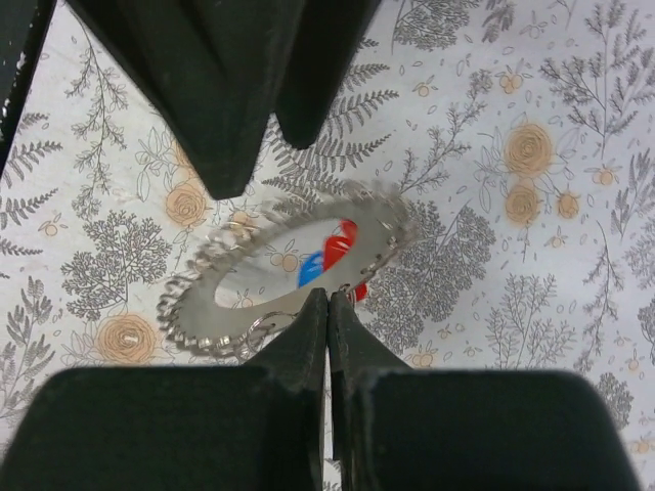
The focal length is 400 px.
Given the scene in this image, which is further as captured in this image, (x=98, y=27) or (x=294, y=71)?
(x=294, y=71)

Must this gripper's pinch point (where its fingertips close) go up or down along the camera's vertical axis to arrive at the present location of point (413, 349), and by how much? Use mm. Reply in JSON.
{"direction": "down", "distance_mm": 59}

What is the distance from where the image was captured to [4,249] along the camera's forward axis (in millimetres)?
265

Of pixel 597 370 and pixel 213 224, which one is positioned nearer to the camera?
pixel 213 224

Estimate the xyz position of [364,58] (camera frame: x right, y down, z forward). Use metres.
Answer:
(0.023, -0.133, 0.278)

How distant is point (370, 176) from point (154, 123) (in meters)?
0.15

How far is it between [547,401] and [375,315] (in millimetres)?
275

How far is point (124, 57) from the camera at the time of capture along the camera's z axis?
0.317 feet

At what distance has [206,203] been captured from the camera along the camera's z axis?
10.92 inches

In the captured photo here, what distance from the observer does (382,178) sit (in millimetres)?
291

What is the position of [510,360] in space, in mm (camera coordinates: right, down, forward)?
(146, 90, 325)

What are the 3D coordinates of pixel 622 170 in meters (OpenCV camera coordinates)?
(0.231, -0.063, 0.314)

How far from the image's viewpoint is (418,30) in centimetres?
28.0

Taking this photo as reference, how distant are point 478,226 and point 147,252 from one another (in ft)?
0.79

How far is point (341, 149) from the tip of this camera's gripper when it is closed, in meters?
0.16

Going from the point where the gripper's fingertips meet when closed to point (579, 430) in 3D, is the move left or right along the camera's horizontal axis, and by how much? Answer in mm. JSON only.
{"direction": "right", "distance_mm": 20}

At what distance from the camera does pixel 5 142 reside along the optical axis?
25.7 centimetres

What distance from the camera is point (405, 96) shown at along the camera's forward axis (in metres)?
0.28

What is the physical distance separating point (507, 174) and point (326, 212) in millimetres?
140

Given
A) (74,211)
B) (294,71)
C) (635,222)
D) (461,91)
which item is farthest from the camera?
(635,222)

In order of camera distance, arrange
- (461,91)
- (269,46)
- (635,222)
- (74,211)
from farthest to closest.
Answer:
(635,222)
(461,91)
(74,211)
(269,46)

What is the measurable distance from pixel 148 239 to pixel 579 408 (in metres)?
0.28

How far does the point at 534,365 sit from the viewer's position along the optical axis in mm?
328

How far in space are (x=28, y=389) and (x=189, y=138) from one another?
0.28 meters

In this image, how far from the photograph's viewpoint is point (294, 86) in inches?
5.73

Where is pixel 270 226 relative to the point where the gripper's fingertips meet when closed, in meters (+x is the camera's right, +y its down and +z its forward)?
(-0.042, -0.035, 0.136)

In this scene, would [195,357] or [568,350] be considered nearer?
[195,357]
